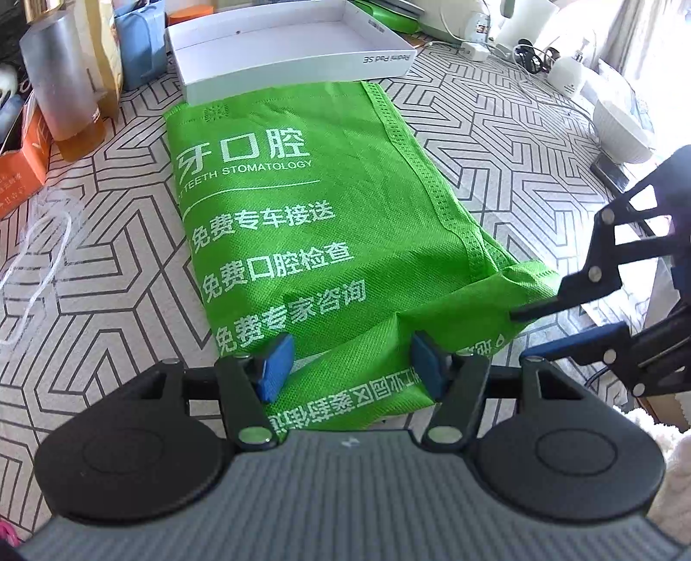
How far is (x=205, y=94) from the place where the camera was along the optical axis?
9.70 inches

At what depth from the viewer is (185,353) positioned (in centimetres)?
15.7

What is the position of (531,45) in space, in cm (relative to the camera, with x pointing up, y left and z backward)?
(48.4, -39.9, -49.2)

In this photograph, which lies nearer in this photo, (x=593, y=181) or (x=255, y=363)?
(x=255, y=363)

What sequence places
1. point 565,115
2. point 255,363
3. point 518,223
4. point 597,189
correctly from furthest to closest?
1. point 565,115
2. point 597,189
3. point 518,223
4. point 255,363

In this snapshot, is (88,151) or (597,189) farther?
(597,189)

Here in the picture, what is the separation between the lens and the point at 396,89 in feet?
1.104

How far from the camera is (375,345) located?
0.157 meters

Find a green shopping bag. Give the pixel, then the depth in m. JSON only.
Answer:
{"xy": [324, 216], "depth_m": 0.186}

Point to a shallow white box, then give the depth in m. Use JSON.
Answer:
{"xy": [298, 74], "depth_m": 0.283}

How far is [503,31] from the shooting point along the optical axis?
0.508 meters

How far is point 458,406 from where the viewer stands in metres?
0.073

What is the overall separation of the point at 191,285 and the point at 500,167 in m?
0.295

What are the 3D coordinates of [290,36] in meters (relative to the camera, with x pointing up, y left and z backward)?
(0.314, 0.080, -0.352)

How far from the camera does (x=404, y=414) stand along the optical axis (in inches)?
6.27

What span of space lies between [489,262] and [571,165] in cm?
27.5

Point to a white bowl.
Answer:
(622, 134)

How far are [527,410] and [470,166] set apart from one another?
10.36 inches

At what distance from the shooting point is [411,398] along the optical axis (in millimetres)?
151

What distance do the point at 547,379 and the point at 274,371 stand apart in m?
0.093
